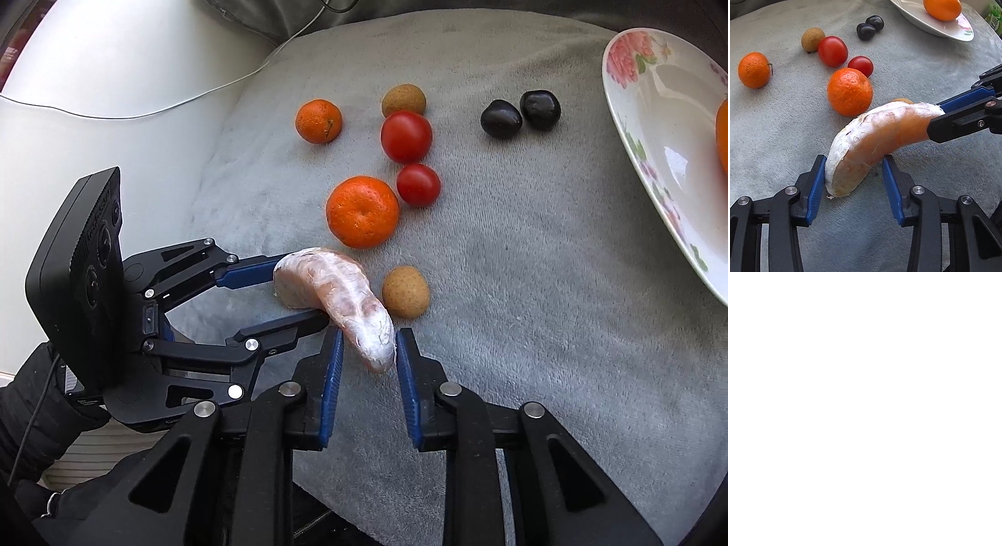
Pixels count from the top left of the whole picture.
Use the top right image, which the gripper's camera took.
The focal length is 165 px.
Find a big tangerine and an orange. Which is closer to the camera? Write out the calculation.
Big tangerine: pixel (849, 92), depth ~ 12.3 cm
Orange: pixel (942, 5), depth ~ 20.4 cm
Comparison: 12.3 < 20.4
Closer to the camera: big tangerine
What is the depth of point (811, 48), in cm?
16.3
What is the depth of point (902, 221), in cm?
6.6
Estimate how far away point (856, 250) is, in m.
0.102
